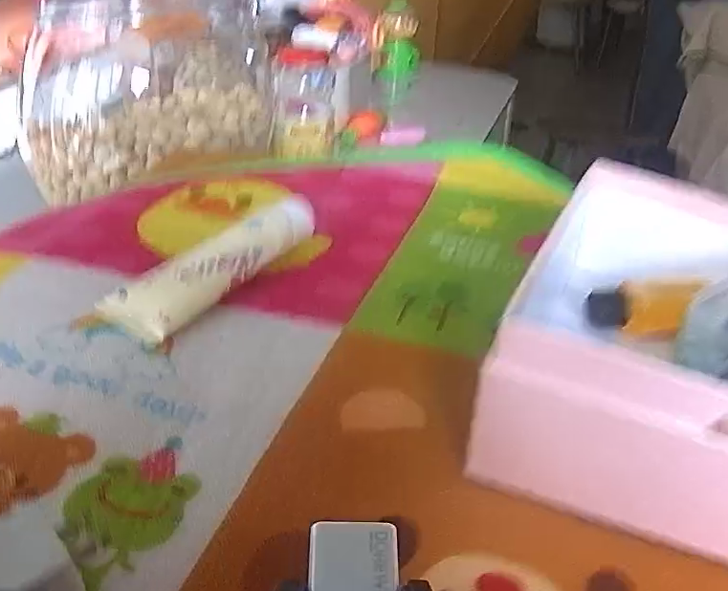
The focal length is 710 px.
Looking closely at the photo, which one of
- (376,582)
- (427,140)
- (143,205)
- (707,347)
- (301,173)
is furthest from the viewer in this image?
(427,140)

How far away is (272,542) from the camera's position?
231 millimetres

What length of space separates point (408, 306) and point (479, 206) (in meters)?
0.148

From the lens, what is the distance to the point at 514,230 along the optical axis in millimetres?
459

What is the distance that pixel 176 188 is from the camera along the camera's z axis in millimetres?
484

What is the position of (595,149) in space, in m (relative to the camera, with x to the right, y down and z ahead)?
(0.615, -0.408, 1.829)

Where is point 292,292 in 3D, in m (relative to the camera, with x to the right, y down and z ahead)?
(-0.038, -0.002, 0.377)

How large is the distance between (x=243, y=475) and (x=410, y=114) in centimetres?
97.7

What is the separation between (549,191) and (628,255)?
0.134m

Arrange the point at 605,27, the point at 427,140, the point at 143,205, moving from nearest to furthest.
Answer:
1. the point at 143,205
2. the point at 427,140
3. the point at 605,27

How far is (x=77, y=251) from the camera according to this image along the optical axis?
0.400m

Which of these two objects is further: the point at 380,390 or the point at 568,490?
the point at 380,390

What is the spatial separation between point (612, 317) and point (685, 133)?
1608mm

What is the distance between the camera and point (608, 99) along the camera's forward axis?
2.919m

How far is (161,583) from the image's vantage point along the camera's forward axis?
21.1 cm

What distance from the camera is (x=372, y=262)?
1.348 ft

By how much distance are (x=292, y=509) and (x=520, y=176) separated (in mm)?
353

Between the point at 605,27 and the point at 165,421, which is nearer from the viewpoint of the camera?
the point at 165,421

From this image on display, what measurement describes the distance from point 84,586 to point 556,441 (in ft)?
0.549

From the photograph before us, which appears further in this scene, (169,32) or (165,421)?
(169,32)

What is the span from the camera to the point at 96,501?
24.1 cm

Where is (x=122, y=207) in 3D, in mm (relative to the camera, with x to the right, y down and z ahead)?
(-160, -63, 458)

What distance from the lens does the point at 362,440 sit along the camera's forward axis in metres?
0.278
